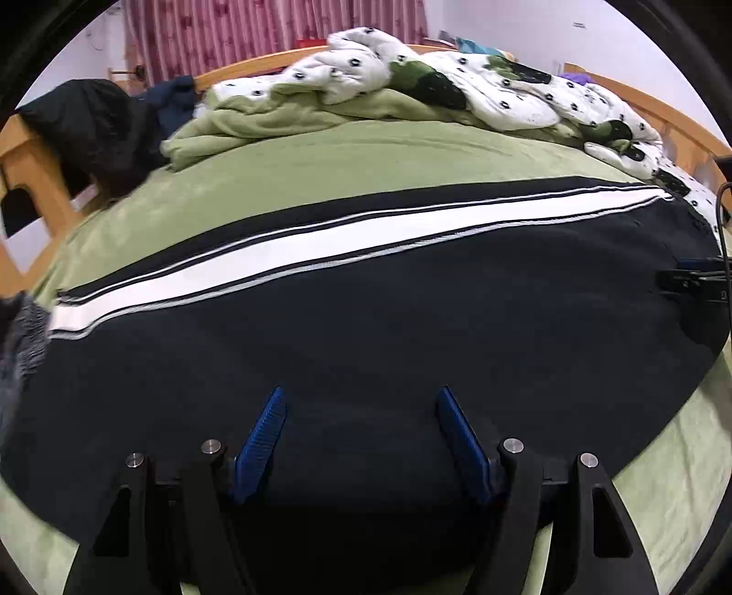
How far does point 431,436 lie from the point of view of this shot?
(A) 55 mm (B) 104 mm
B
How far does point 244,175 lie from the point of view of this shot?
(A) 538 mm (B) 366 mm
B
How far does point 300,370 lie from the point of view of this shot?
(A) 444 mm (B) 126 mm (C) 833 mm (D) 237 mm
B
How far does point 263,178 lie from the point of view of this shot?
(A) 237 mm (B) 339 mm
B
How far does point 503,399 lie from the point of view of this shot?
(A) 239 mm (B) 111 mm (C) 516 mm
B
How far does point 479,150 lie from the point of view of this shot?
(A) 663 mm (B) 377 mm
B
